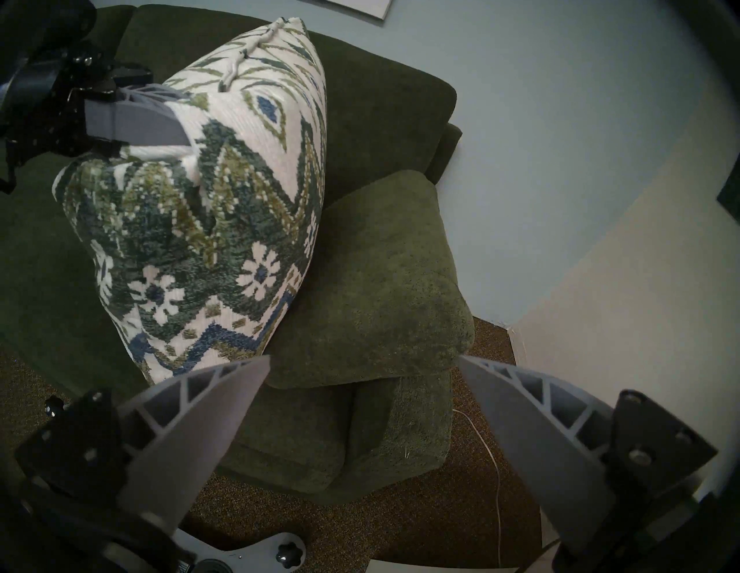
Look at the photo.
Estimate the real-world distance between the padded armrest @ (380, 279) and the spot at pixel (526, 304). 139.6 cm
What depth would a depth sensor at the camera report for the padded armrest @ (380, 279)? 33.2 cm
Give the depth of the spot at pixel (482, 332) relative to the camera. 151.5 cm
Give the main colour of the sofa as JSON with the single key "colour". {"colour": "green"}
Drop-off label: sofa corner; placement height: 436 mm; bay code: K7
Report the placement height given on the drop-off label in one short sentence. The placement height is 436 mm.
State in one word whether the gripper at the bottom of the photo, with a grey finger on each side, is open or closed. Open
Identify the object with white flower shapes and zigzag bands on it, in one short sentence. It is a patterned throw pillow.
